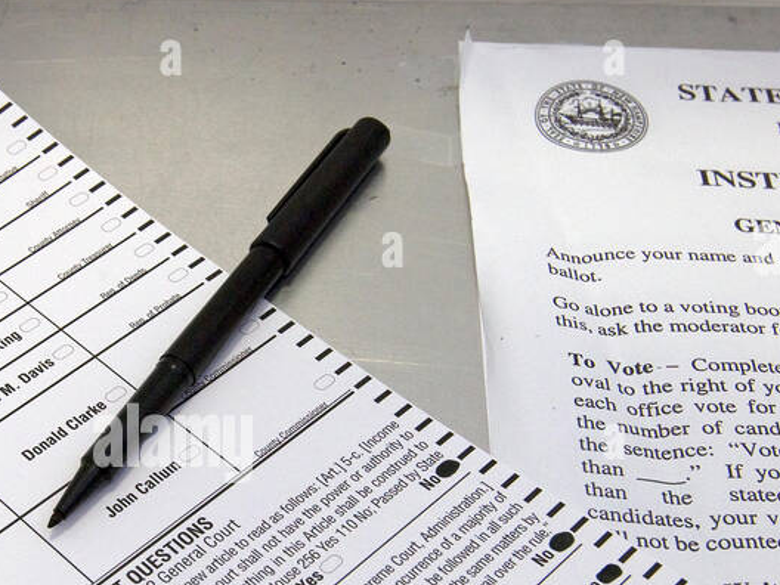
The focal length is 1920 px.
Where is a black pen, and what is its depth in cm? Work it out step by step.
Location: (238, 297)
Endpoints: (46, 523), (381, 124)
Size in the image = sqrt((381 - 46)^2 + (523 - 124)^2) = 521 px
Real size: about 13.2 cm
Distance from the camera = focal length * real size / size in the image = 1920 * 13.2 / 521 = 48.6 cm
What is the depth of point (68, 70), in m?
0.547
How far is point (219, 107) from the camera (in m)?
0.538
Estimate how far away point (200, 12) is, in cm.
56.5
